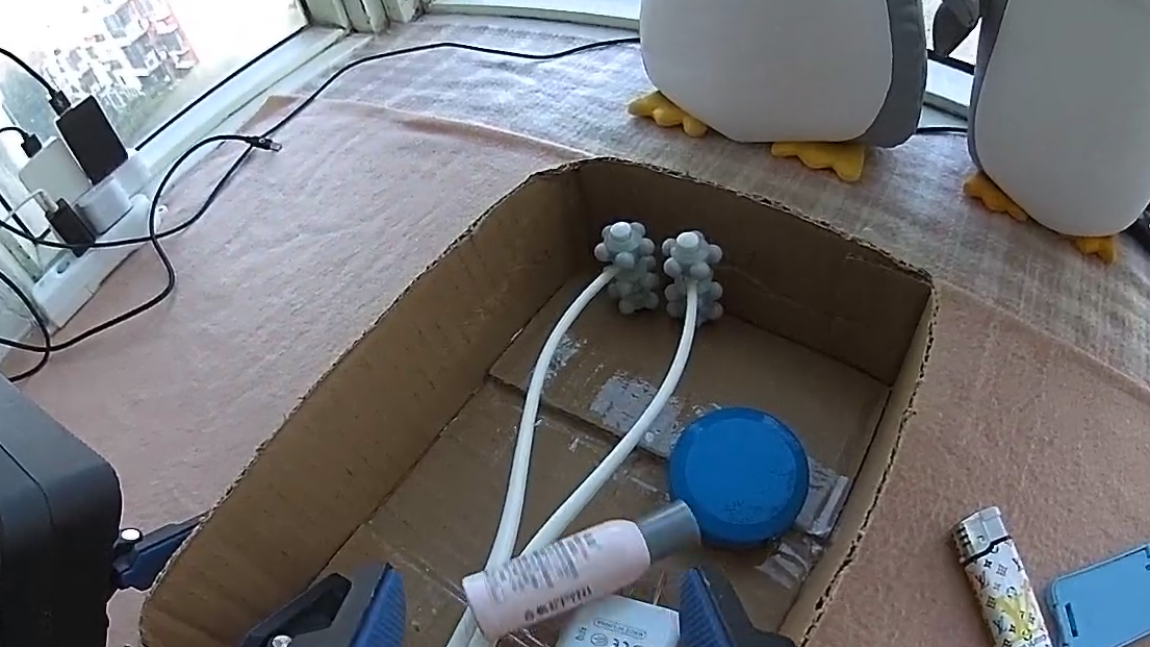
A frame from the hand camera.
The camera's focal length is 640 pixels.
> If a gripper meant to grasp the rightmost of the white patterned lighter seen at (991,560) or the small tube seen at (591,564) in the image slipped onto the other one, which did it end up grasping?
The small tube
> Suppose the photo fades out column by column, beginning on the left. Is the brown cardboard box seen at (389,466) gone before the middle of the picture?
Yes
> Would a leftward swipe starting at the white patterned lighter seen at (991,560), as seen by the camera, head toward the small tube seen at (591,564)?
Yes
